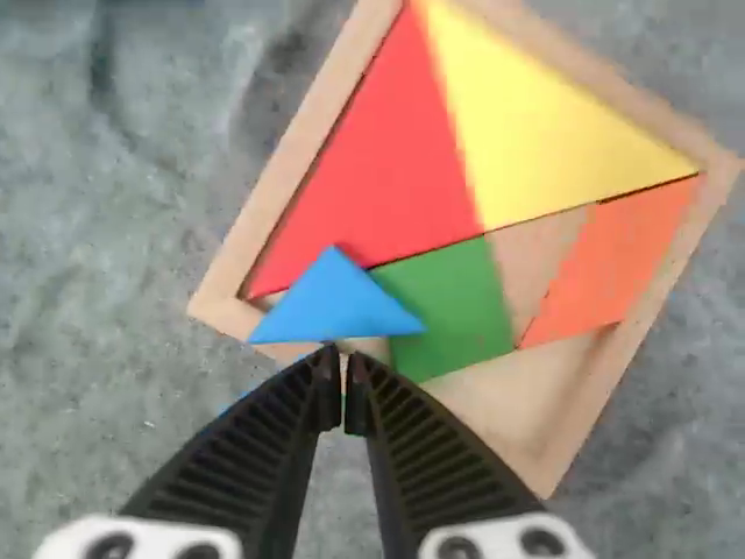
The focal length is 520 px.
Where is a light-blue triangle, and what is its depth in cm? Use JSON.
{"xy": [331, 305], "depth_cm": 14.2}
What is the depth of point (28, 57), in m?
0.139
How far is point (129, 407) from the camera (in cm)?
14.9
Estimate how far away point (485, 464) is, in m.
0.091
